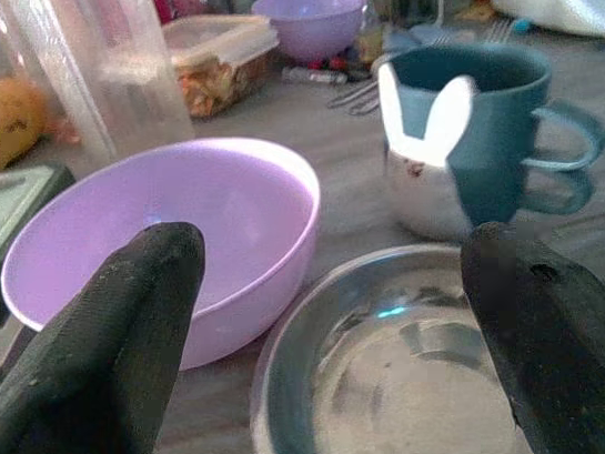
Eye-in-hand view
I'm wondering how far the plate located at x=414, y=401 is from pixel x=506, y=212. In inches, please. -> Roughly 4.2 in in a straight line.
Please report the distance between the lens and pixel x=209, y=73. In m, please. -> That's 0.411 m.
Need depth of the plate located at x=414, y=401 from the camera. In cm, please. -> It's roughly 18.5 cm from the lens.
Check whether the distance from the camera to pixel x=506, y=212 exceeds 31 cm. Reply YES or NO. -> NO
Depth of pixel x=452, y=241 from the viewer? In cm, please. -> Maybe 24.2 cm.
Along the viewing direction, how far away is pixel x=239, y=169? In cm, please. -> It's 25.3 cm away.
